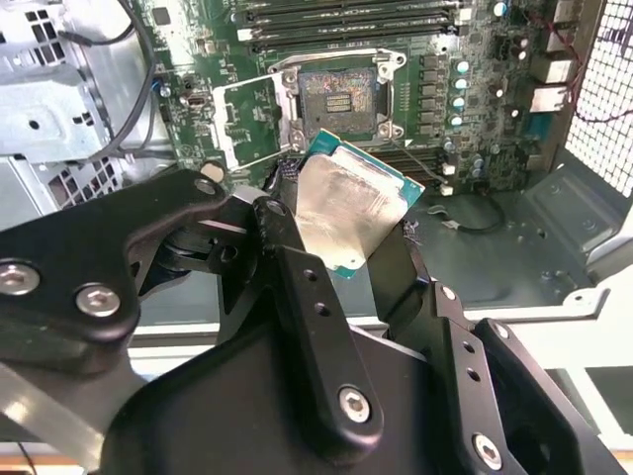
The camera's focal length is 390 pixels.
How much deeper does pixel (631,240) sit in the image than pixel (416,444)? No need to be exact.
147 mm
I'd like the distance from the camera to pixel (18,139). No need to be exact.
244 mm
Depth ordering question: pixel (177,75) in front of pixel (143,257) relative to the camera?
Nope
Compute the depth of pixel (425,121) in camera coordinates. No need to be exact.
310 mm
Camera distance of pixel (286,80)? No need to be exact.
290 mm
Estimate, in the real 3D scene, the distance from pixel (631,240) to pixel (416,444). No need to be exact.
219 mm
